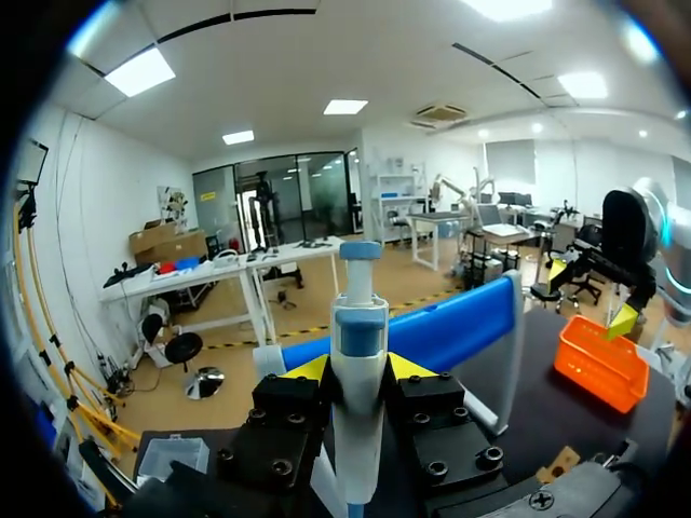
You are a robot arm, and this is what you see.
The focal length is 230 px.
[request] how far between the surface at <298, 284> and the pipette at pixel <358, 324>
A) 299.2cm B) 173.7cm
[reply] A
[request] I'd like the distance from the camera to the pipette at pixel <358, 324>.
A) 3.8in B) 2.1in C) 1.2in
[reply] A
